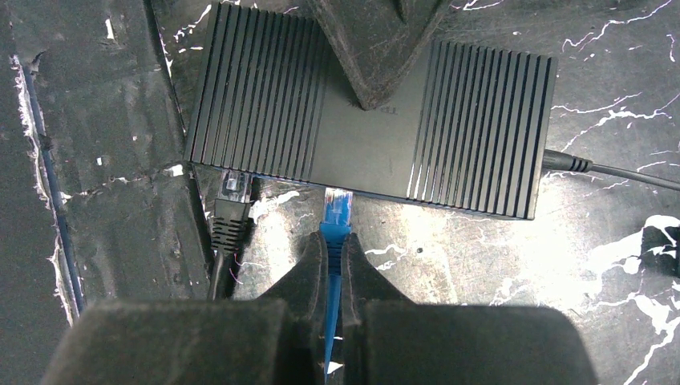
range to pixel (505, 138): 138 mm.
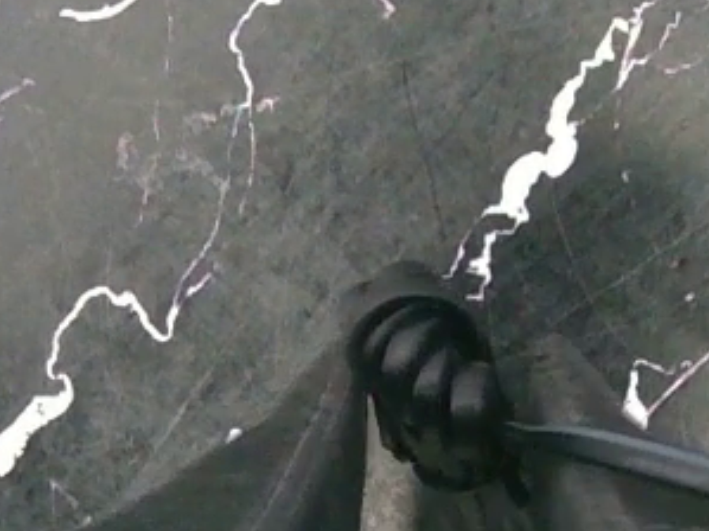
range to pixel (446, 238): 171 mm.
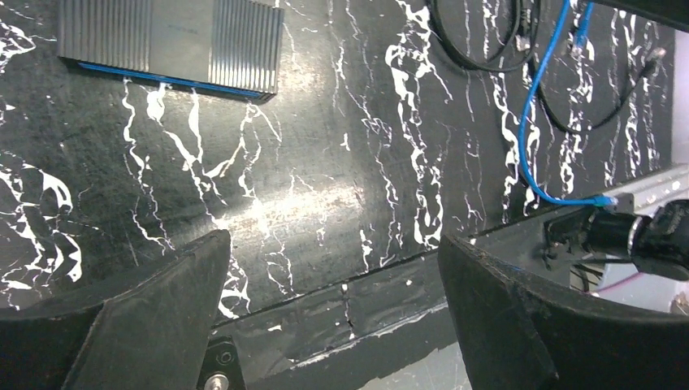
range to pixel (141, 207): 264 mm.
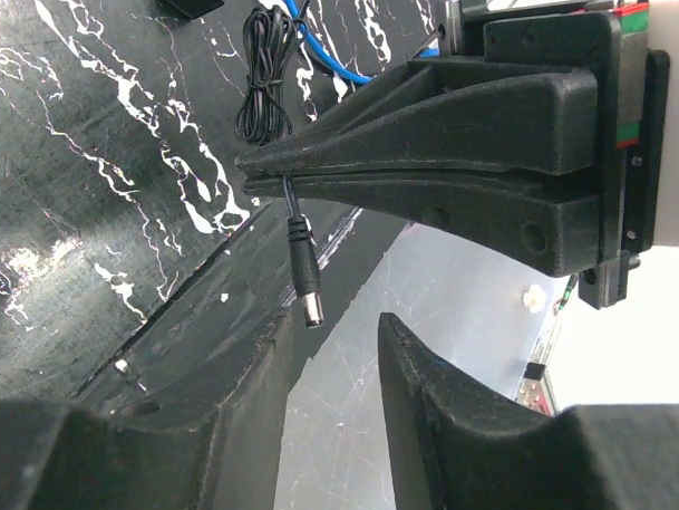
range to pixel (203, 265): 311 mm.
